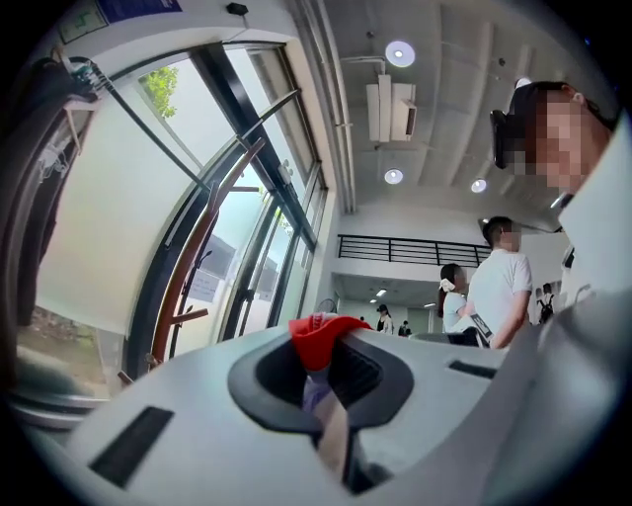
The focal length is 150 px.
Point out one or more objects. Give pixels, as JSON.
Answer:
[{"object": "red cloth", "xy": [318, 335]}]

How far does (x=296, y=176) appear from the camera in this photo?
9.140 feet

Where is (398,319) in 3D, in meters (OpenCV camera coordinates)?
(3.725, 3.065, 5.821)

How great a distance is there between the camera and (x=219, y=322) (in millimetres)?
1178

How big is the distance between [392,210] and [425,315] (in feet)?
16.452

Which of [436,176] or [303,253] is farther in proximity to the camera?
[436,176]

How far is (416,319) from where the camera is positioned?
5624mm

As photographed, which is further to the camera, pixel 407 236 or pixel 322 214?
pixel 407 236

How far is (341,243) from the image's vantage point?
4850 mm

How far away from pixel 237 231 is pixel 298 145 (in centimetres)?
251.3

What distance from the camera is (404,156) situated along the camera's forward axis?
4.056 metres

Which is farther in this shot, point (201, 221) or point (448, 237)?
point (448, 237)

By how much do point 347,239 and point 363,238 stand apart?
563mm

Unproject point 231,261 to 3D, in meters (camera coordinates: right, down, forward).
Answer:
(-0.803, 0.097, 1.321)

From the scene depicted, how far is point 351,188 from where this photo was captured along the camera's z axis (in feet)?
14.732

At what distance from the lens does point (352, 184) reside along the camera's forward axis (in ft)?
14.143

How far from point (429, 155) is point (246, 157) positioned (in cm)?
588.1

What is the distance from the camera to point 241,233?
1.417 metres
